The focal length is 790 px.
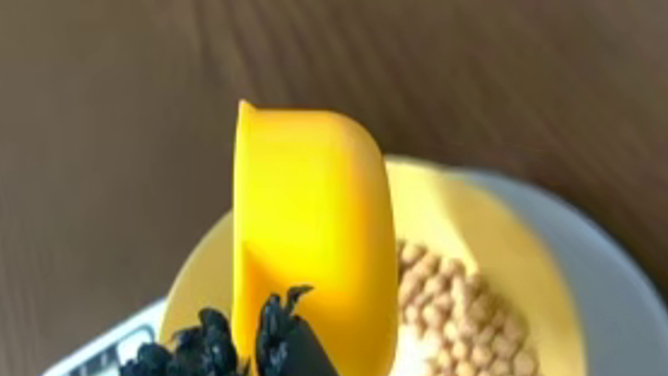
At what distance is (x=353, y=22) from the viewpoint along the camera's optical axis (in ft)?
1.26

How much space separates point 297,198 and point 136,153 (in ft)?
0.86

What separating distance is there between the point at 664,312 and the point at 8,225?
0.29 meters

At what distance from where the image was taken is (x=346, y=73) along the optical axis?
1.217 ft

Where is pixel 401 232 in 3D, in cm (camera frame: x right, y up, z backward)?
(2.1, -1.4, -26.6)

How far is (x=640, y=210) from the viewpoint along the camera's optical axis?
308 millimetres

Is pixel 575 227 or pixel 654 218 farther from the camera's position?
pixel 654 218

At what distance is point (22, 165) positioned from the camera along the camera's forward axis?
1.293ft

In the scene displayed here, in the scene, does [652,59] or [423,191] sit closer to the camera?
[423,191]

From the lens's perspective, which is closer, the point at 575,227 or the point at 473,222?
the point at 473,222

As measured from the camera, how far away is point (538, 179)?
0.32m

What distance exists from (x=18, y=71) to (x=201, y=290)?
0.25 m

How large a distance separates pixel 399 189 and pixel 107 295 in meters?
0.16

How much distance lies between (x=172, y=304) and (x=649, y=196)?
0.18m

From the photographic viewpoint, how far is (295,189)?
0.14 metres

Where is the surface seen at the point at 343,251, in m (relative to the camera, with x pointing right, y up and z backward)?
(0.001, -0.010, -0.133)

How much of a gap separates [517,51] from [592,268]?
0.13 meters

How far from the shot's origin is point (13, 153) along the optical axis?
1.316ft

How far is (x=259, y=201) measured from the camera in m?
0.14

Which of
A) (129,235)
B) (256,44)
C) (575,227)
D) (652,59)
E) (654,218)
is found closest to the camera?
(575,227)

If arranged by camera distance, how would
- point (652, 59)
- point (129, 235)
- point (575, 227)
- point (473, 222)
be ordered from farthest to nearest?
point (129, 235) → point (652, 59) → point (575, 227) → point (473, 222)

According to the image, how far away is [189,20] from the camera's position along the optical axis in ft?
1.36

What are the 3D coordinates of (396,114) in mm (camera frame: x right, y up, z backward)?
(27, 33, -354)
